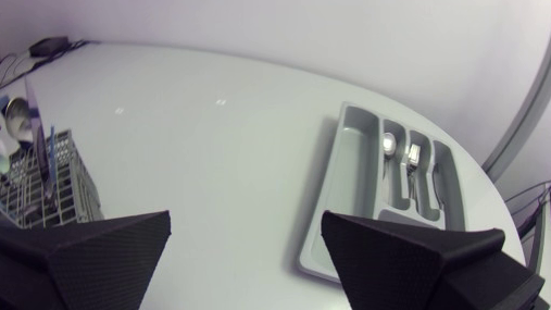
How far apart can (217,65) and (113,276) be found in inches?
27.24

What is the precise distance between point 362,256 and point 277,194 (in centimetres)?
30.8

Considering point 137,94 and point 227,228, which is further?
point 137,94

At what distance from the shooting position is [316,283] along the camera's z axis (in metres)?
0.284

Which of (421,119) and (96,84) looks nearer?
(96,84)

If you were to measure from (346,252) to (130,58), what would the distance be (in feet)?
2.773

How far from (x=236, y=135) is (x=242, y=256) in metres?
0.236

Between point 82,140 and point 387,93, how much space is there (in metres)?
0.832

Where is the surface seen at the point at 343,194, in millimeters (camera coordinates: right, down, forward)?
(114, 64, 396)

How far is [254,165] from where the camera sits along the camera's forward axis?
41.3cm

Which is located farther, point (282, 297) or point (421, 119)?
point (421, 119)

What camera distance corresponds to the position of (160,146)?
411 millimetres

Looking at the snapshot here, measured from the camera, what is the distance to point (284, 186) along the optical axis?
0.391 meters

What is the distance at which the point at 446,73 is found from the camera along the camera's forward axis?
2.007 ft

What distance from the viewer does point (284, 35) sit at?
66.9 centimetres

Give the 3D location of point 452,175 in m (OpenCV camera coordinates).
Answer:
(0.370, 0.042, 0.416)

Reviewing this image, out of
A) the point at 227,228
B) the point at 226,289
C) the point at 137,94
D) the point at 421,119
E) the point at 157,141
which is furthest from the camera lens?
the point at 421,119

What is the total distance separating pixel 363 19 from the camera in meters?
0.584

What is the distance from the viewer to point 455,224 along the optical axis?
340 millimetres

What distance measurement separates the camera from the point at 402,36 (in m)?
0.585

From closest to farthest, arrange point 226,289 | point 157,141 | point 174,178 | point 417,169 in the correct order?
point 226,289, point 174,178, point 157,141, point 417,169

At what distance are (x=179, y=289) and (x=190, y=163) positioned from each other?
0.210m

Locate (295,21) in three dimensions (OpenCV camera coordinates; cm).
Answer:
(6.4, -38.1, 63.3)
